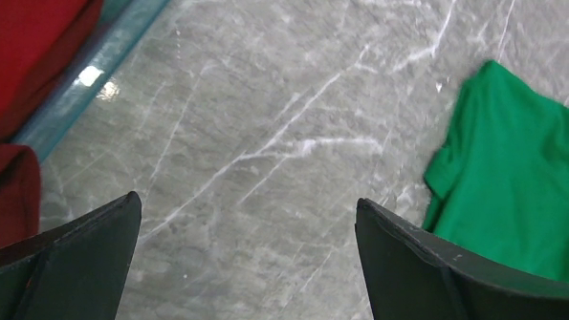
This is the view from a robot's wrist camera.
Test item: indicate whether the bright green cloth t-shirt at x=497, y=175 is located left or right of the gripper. Right
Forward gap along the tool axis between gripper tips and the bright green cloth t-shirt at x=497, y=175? 7.6 in
